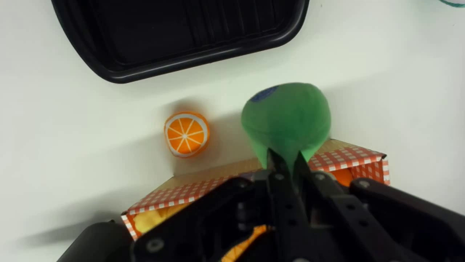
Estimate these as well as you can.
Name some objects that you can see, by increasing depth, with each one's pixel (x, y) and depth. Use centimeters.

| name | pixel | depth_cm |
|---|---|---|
| red checkered cardboard box | [335, 155] | 27.2 |
| orange toy | [187, 134] | 30.1 |
| black plastic tray | [121, 41] | 30.6 |

